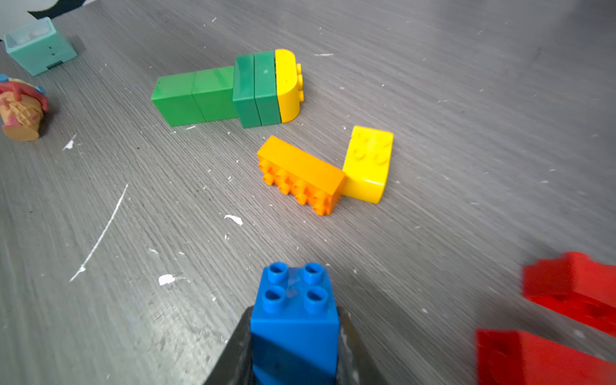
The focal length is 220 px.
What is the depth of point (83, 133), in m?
0.233
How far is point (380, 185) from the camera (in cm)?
15.2
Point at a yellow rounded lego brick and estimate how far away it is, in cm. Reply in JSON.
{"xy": [289, 79], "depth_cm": 19.1}
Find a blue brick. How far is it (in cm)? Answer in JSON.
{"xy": [294, 321], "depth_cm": 7.5}
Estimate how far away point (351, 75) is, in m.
0.241
